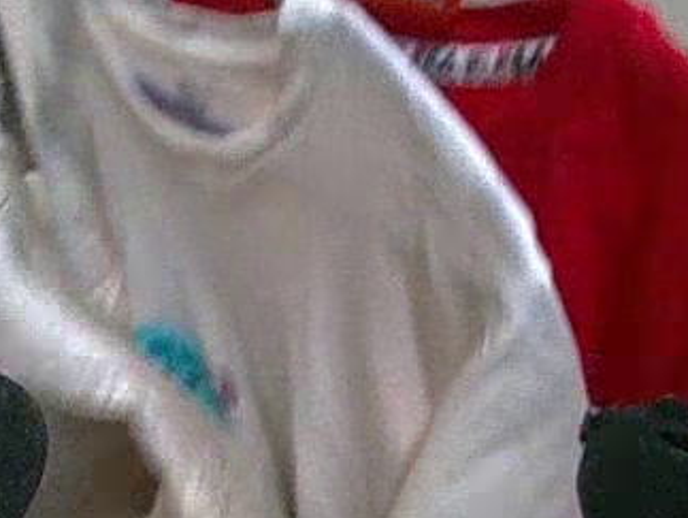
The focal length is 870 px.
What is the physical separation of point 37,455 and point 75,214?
1.310 feet

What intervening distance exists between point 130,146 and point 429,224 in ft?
0.622

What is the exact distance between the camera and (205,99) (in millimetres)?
348

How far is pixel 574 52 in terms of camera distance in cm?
31.1

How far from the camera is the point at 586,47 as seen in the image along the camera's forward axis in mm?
307

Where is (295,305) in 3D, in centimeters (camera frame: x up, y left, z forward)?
(-1.9, 2.0, 34.9)

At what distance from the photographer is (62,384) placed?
0.727 ft

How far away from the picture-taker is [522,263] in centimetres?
24.7

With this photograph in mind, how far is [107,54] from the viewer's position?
1.284ft

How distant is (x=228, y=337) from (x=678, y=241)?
7.97 inches

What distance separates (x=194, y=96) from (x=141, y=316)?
0.166m

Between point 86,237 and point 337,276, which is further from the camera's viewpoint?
point 86,237

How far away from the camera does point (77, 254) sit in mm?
494

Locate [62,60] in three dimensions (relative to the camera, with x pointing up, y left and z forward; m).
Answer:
(0.097, 0.138, 0.422)

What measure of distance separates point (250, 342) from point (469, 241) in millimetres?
166

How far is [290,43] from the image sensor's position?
0.283m

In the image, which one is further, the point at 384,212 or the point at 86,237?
the point at 86,237

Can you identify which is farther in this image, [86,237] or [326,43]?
[86,237]

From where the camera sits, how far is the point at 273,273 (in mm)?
351

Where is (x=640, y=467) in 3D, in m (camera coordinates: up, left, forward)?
(-0.022, -0.031, 0.093)

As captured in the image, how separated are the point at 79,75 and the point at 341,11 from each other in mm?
197
